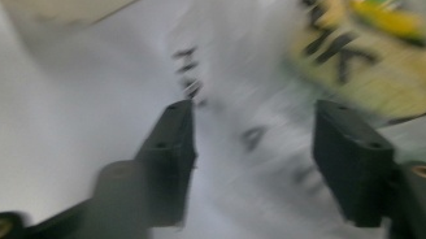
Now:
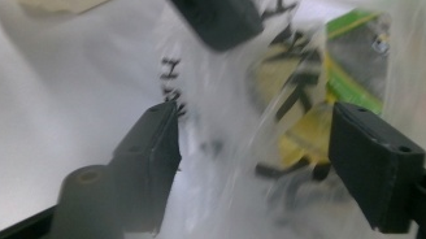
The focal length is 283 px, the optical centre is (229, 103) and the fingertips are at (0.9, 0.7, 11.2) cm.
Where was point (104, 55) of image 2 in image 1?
[120, 54]
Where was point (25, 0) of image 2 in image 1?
[40, 12]
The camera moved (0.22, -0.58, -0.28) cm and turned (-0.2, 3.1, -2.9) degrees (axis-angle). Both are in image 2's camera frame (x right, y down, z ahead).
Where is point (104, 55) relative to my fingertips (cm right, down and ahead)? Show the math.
Same point in image 1: (120, 54)
Lens distortion: small
With the camera's turn undone = (120, 54) rotated by (0.2, -3.1, 2.9) degrees = (105, 46)
Shift in y = 46 − 55 = -9 px, too small to triangulate
Depth by eye ≈ 19.0 cm
Right of the camera = (x − centre x) × depth ÷ focal length = (104 − 229) × 19.0 ÷ 283 = -8.4 cm
Down from the camera = (y − centre y) × depth ÷ focal length = (55 − 103) × 19.0 ÷ 283 = -3.2 cm
From the fingertips = (right, down, depth) − fingertips = (-8.4, -3.2, 19.0) − (0.9, 0.7, 11.2) = (-9.3, -3.9, 7.8) cm
Would the fingertips close on that exact spot? no
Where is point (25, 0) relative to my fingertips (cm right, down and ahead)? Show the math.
Same point in image 1: (40, 12)
Lens distortion: small
With the camera's turn undone = (40, 12) rotated by (0.2, -3.1, 2.9) degrees = (22, -3)
Shift in x = 22 − 25 = -3 px, too small to triangulate
Depth by eye ≈ 20.9 cm
Right of the camera ≈ -15.2 cm
Down from the camera ≈ -7.7 cm
From the fingertips = (right, down, depth) − fingertips = (-15.2, -7.7, 20.9) − (0.9, 0.7, 11.2) = (-16.1, -8.4, 9.7) cm
Would the fingertips close on that exact spot? no
